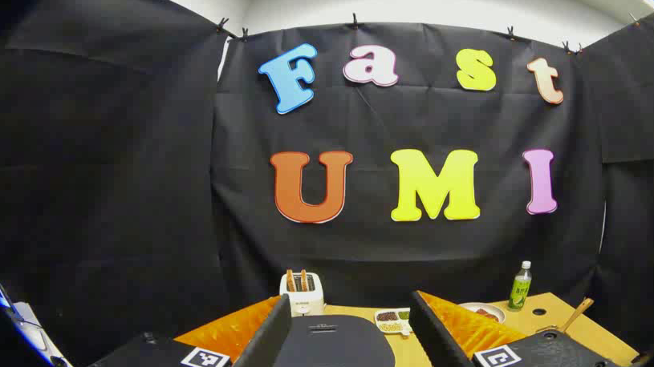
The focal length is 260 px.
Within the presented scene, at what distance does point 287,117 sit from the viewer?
983 millimetres

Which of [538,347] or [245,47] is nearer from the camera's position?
[538,347]

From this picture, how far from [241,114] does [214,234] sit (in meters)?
0.56

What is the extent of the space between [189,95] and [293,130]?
46.8 centimetres

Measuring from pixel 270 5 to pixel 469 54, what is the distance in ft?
3.79

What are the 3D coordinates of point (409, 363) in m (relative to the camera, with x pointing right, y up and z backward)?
(0.186, -0.508, -0.456)

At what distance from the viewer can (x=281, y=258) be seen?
3.093ft

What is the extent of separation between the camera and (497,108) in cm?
82.9

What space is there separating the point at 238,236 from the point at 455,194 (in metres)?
0.87

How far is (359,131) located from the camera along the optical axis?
3.059ft

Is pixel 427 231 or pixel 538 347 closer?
pixel 538 347

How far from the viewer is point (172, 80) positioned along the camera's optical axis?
0.79 meters

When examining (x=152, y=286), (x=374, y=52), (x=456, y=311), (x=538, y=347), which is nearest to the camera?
(x=538, y=347)

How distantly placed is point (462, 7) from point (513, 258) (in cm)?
140.7

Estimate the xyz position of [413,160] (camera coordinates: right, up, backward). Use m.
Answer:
(0.315, 0.096, -0.891)

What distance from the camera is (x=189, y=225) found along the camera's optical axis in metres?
0.86

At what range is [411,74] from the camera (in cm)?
90.1

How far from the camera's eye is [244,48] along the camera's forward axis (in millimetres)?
1032

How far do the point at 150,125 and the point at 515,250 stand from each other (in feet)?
4.84

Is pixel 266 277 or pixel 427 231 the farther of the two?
pixel 266 277

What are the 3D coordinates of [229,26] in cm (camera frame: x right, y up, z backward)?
(-53.4, 90.4, -100.5)

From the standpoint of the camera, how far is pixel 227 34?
97.9 cm

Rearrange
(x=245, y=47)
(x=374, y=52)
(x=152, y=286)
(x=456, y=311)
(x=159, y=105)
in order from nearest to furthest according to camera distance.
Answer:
1. (x=456, y=311)
2. (x=152, y=286)
3. (x=159, y=105)
4. (x=374, y=52)
5. (x=245, y=47)
